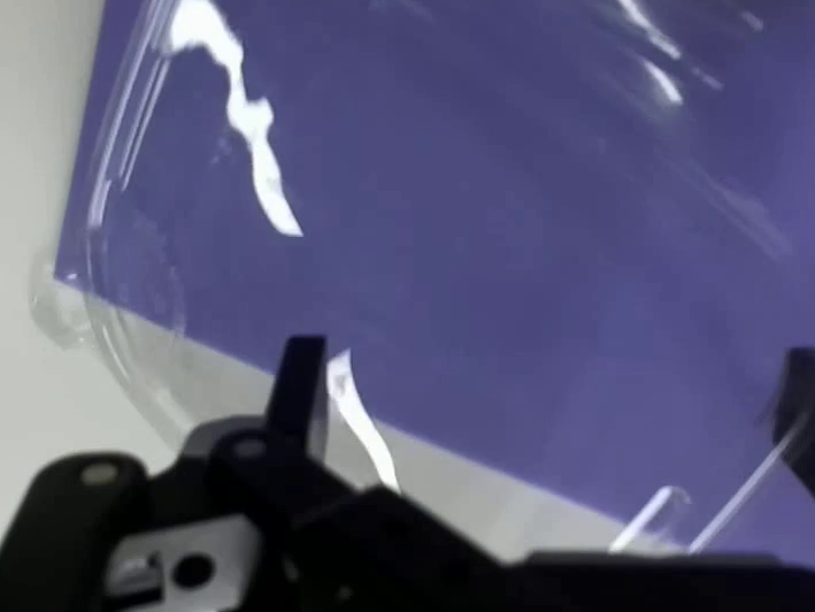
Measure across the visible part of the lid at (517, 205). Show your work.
Physical size ≈ 18.8 cm
Opposite edges: (113, 99), (805, 281)
Size in pixels = sqrt((805 - 113)^2 + (281 - 99)^2) = 716 px
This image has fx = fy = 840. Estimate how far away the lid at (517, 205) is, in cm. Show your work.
Distance from the camera = focal length * physical size / size in pixels = 840 * 18.8 / 716 = 22.1 cm
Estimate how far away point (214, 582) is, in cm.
11.6
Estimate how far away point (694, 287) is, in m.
0.19
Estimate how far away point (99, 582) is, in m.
0.09
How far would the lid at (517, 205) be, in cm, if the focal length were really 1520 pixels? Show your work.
Distance from the camera = focal length * physical size / size in pixels = 1520 * 18.8 / 716 = 39.9 cm
